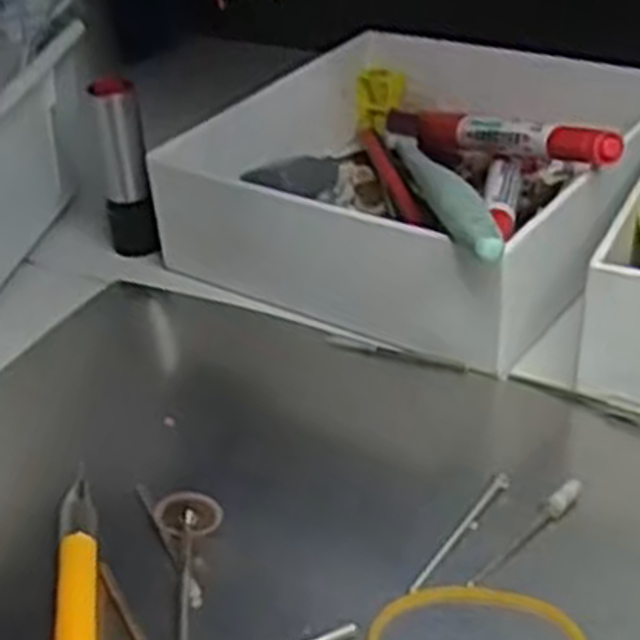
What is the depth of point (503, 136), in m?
0.361
